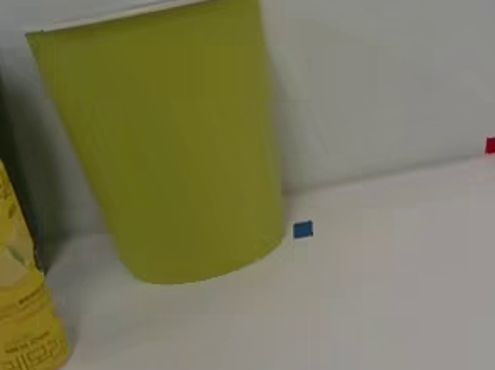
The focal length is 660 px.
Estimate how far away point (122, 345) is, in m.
0.495
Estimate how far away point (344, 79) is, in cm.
69.9
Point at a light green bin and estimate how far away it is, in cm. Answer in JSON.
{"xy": [179, 140], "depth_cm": 52.2}
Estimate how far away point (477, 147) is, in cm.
75.1
